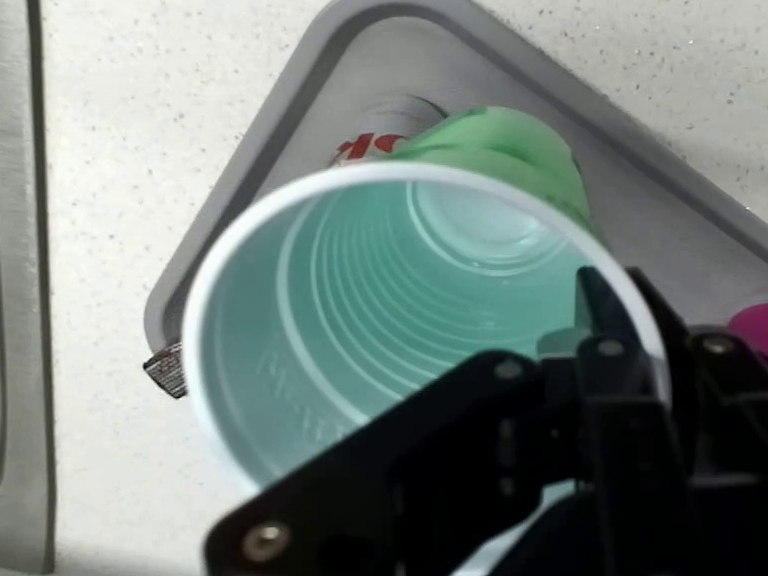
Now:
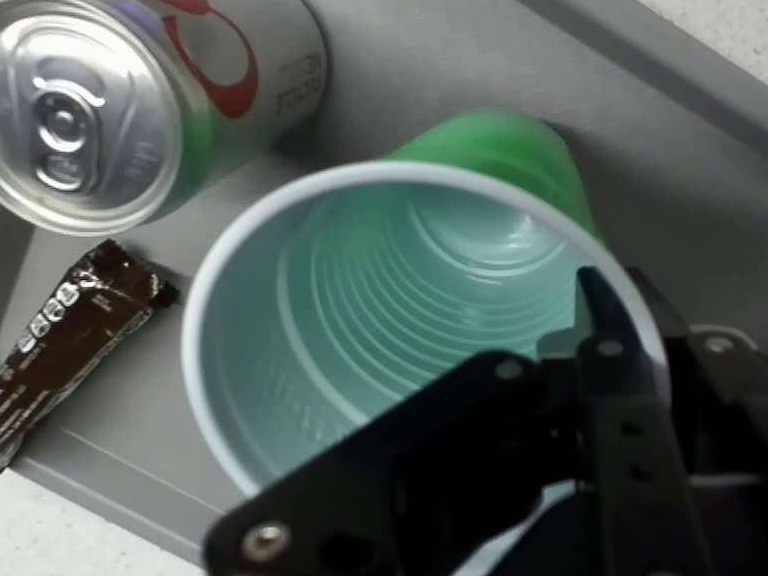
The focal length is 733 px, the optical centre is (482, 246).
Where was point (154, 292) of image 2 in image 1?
hidden
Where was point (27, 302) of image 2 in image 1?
hidden
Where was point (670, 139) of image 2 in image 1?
[659, 211]
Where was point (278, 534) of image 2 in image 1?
on the gripper
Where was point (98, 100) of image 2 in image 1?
hidden
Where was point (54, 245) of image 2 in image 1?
hidden
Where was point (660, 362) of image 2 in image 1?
on the gripper
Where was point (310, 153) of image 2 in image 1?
hidden
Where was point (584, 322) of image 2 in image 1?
on the gripper
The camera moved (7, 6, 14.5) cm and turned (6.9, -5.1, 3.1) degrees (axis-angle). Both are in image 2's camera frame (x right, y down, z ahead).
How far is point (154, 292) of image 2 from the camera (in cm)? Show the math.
In image 1: hidden, so can't triangulate
Depth by eye ≈ 28.6 cm
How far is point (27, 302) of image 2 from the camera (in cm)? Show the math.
In image 1: hidden, so can't triangulate
Depth by eye ≈ 30.6 cm
